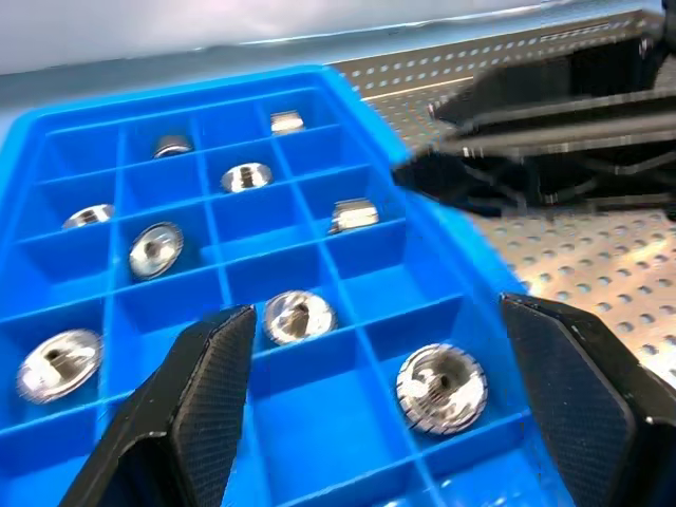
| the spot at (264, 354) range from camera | 17.8 cm |
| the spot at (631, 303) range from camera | 24.1 cm |
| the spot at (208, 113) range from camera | 33.1 cm |
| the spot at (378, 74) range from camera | 45.1 cm |
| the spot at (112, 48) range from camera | 51.6 cm |
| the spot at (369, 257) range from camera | 23.8 cm |
